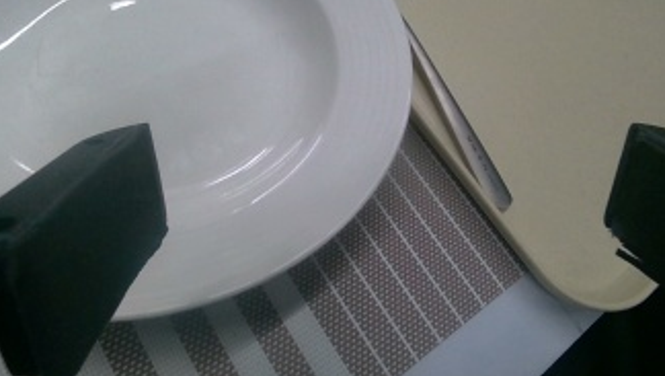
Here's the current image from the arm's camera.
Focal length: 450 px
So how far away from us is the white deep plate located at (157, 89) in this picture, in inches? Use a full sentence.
The white deep plate located at (157, 89) is at a depth of 7.7 inches.

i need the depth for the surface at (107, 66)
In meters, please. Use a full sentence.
Along the camera's viewing axis, the surface at (107, 66) is 0.197 meters out.

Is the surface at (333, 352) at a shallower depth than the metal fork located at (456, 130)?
yes

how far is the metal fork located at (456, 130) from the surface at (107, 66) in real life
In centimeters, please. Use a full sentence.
Measured in 3D, the distance from the surface at (107, 66) to the metal fork located at (456, 130) is 16.2 centimeters.

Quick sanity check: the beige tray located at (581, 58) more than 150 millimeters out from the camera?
yes

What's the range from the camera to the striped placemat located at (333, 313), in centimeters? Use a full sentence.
In camera coordinates, the striped placemat located at (333, 313) has a depth of 17.6 centimeters.

